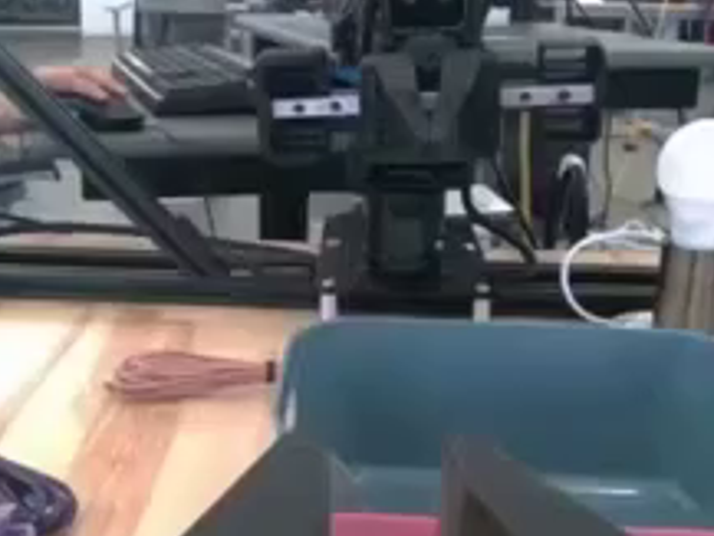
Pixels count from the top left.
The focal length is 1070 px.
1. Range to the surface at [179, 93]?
It's about 112.2 cm away.
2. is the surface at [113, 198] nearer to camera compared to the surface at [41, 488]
No.
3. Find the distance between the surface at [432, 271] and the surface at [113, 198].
It's about 22.7 cm.
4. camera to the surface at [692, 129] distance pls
Close to 64.0 cm.
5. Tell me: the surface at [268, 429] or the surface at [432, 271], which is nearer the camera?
The surface at [268, 429] is nearer.
